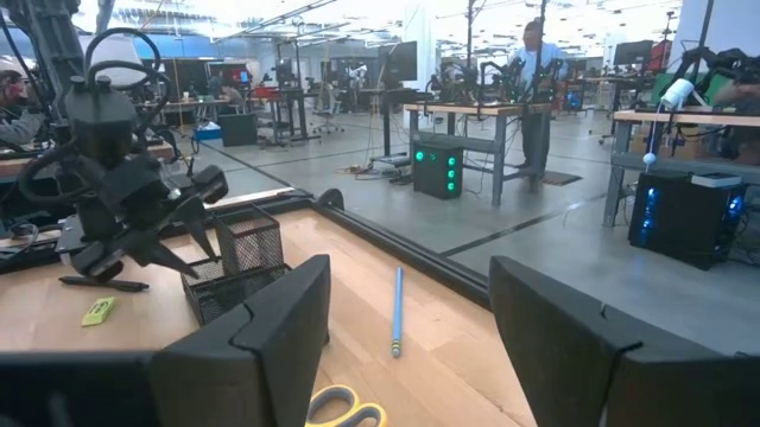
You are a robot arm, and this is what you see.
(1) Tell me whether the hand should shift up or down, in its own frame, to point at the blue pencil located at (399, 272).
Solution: down
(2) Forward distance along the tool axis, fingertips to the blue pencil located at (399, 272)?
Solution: 36.6 centimetres
